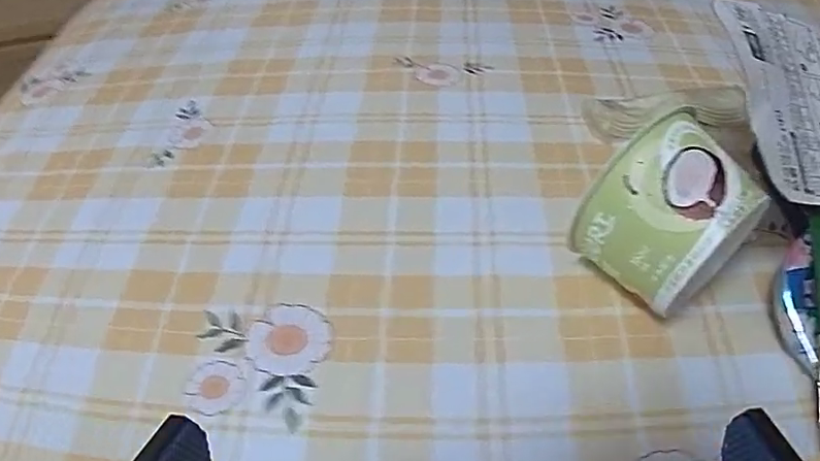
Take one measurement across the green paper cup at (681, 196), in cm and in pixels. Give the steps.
True span ~ 7.3 cm
Edges: (607, 275), (725, 151)
Span in the image = sqrt((725 - 607)**2 + (275 - 151)**2) = 171 px
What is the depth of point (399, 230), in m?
0.319
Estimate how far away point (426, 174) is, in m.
0.351
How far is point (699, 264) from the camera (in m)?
0.234
